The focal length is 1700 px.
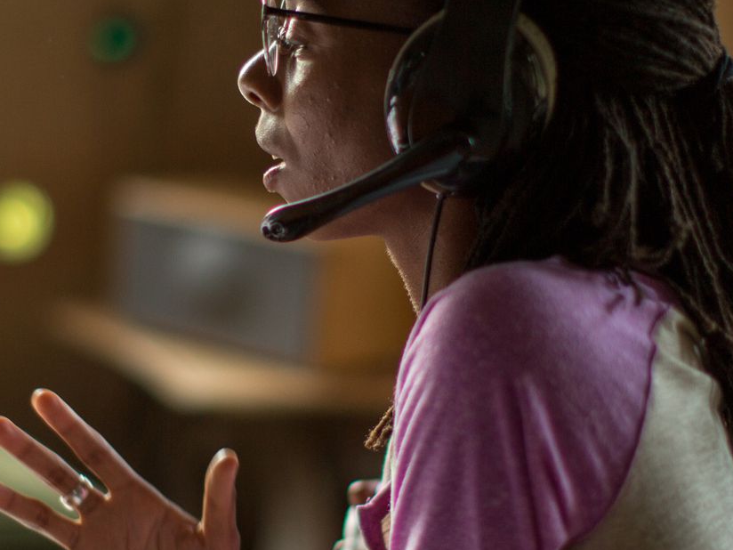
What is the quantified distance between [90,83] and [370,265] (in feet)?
2.75

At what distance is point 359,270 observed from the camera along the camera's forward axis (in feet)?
8.53

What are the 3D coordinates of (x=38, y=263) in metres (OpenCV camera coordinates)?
(-0.62, -0.02, 3.20)

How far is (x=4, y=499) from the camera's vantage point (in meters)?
1.00

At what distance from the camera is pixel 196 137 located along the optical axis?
322 centimetres

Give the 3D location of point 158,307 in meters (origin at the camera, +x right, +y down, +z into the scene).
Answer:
(-0.35, 0.05, 2.84)

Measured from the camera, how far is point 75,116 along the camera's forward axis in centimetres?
317

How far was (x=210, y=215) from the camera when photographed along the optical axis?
274 centimetres

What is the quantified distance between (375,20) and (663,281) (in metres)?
0.22

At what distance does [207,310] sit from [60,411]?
1.72 meters

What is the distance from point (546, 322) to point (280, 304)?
178cm

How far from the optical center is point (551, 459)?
85cm

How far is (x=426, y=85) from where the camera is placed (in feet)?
3.03

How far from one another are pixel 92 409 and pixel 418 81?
7.84 ft

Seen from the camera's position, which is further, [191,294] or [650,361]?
[191,294]

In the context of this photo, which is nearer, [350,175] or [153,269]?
[350,175]

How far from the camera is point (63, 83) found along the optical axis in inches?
124

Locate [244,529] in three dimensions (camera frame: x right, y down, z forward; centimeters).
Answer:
(-23, 47, 314)

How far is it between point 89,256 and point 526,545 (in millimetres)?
2482

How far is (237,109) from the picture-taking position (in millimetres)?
3203
